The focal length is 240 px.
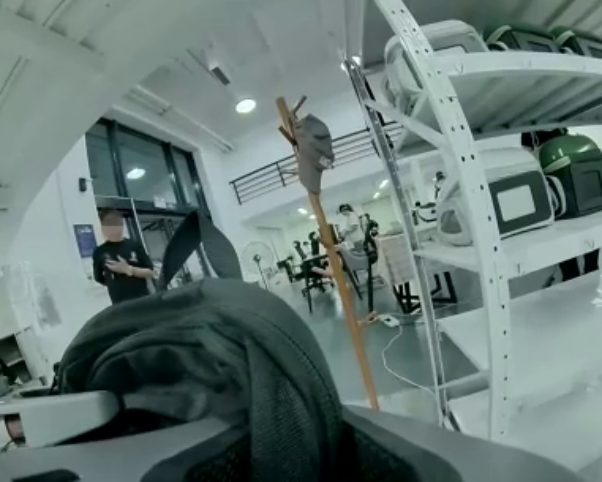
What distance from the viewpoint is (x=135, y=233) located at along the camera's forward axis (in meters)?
3.733

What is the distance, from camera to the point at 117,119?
12.701 feet

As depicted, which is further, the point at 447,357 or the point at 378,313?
the point at 378,313

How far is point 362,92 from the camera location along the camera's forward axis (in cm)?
98.9

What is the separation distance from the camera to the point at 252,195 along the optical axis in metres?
6.823

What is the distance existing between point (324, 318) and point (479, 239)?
2578 mm

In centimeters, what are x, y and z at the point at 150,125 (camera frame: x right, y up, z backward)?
(-309.2, 252.2, -444.7)

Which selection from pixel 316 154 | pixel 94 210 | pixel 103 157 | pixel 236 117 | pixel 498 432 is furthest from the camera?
pixel 236 117

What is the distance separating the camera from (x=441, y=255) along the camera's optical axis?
654 mm

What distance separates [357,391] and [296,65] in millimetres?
5975

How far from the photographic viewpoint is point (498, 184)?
1.752ft

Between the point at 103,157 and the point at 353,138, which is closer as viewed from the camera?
the point at 103,157

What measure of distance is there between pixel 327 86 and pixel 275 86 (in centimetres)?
129.1

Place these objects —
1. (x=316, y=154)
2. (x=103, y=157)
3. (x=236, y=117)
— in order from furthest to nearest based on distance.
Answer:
(x=236, y=117)
(x=103, y=157)
(x=316, y=154)

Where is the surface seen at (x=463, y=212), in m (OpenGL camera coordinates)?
(0.429, 0.090, -0.569)

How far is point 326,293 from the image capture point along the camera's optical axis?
4.139m

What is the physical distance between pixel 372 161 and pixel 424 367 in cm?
570.3

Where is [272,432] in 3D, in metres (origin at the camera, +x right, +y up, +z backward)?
(-0.010, -0.066, -0.066)

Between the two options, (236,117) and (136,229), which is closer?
(136,229)

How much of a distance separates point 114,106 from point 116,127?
0.440 metres

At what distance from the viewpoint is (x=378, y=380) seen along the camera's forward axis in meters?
1.207

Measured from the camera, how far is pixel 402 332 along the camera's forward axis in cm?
171.5

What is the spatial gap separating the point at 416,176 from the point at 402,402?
593.5cm
